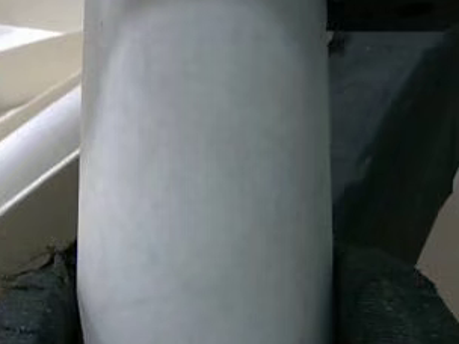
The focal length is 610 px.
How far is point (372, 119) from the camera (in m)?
0.314
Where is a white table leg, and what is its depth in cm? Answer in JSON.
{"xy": [203, 246], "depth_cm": 7.7}
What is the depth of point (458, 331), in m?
0.069
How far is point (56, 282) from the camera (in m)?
0.087
